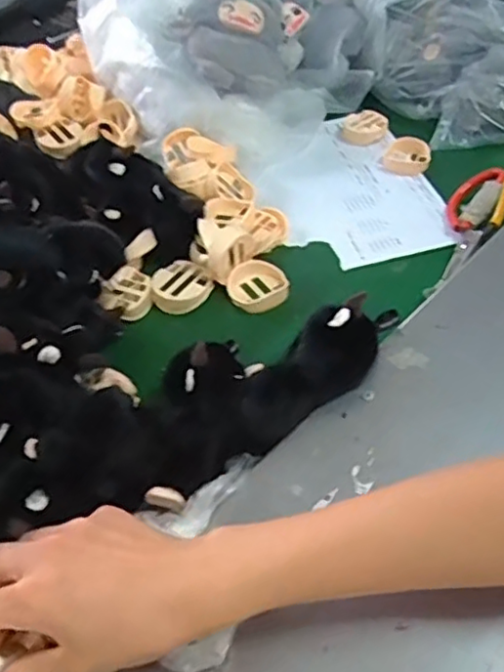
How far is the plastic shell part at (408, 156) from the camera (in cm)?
78.1
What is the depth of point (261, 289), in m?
0.616
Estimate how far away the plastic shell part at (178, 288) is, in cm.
61.8
